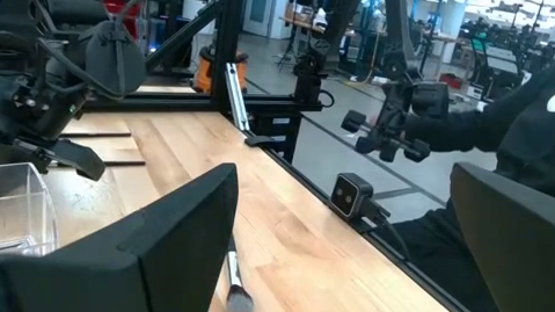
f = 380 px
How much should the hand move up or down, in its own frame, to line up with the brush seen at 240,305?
Shift 20.6 centimetres down.
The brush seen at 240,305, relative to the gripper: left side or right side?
I'd say left.
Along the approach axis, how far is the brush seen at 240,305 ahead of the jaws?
That'd be 15.0 centimetres.
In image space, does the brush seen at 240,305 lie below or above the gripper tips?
The brush seen at 240,305 appears below the gripper tips in the 2D image.
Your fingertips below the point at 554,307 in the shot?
No.
